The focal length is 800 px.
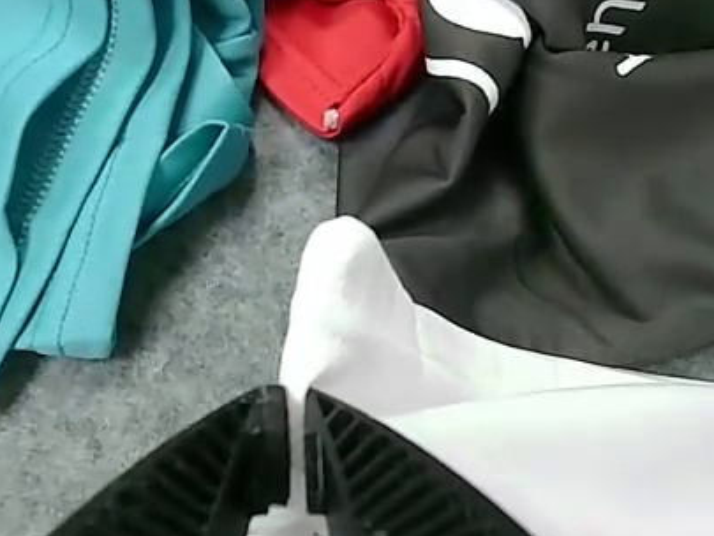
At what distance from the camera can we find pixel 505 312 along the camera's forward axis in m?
0.226

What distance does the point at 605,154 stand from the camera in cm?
22.9

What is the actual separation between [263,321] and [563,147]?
0.095 m

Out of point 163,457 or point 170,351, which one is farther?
point 170,351

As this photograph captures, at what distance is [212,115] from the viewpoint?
0.713 ft

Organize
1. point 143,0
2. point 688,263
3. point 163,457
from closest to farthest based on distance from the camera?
point 163,457 < point 143,0 < point 688,263

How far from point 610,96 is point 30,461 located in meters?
0.180

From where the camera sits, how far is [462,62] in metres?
0.197

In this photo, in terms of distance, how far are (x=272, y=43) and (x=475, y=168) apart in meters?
0.074

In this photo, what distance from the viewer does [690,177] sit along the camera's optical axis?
0.239m

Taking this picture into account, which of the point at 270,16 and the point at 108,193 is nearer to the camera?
the point at 108,193

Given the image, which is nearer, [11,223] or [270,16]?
[11,223]

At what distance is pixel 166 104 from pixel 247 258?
47 mm

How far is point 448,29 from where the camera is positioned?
7.94 inches

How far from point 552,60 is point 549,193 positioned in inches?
1.51

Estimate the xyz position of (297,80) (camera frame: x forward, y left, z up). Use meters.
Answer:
(0.236, 0.018, 0.056)

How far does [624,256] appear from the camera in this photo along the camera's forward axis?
0.759 ft

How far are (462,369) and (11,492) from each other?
0.391ft

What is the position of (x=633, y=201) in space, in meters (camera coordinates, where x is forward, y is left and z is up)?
(0.234, -0.080, 0.019)

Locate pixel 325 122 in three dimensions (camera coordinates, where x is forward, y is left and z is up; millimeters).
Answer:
(224, 9, 41)

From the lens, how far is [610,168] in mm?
232

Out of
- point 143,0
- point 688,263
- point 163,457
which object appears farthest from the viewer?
point 688,263

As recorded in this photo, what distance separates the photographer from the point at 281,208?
0.228 meters
